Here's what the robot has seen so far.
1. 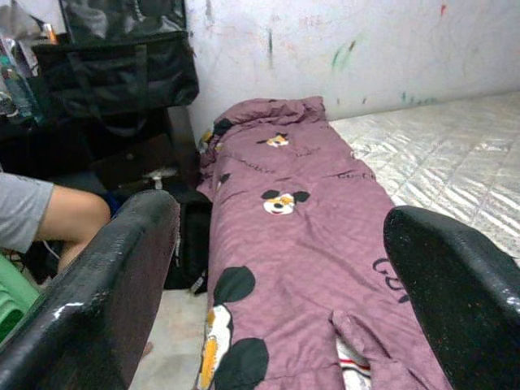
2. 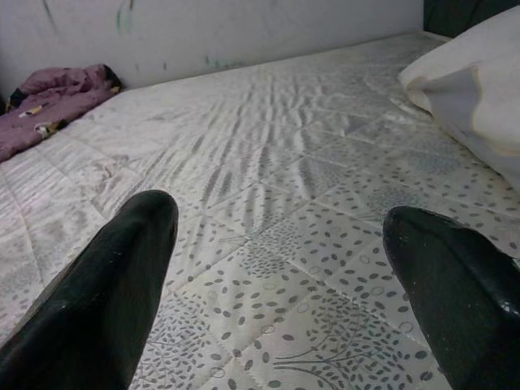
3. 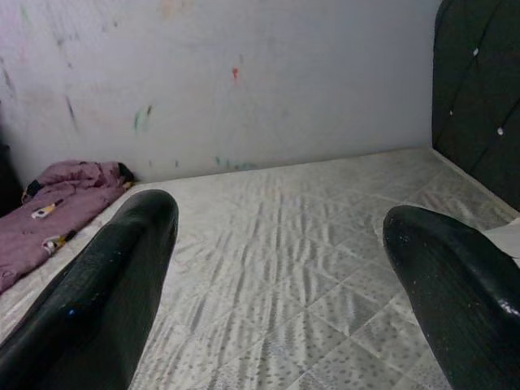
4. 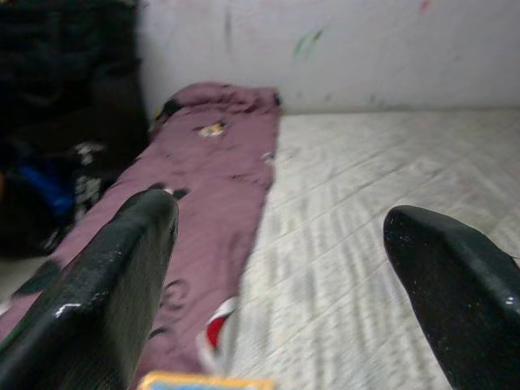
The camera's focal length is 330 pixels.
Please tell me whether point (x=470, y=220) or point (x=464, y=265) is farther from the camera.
Point (x=470, y=220).
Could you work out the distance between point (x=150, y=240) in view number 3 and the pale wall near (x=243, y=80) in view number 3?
Approximately 1.265 metres.
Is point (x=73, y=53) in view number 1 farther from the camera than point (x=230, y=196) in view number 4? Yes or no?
Yes.
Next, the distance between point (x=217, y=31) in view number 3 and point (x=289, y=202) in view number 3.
Approximately 0.689 metres.
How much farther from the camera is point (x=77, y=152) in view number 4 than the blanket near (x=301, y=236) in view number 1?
0.459 metres.
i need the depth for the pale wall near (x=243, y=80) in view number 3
Approximately 1.263 metres.
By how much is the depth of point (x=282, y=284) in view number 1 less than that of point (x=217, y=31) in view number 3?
0.617 metres.
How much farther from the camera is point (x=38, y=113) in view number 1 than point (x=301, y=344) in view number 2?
0.871 metres.
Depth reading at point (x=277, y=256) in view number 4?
Approximately 0.639 metres.
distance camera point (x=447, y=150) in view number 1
Approximately 1.043 metres.
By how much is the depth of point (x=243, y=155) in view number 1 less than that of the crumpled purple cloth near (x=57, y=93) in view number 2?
0.229 metres.
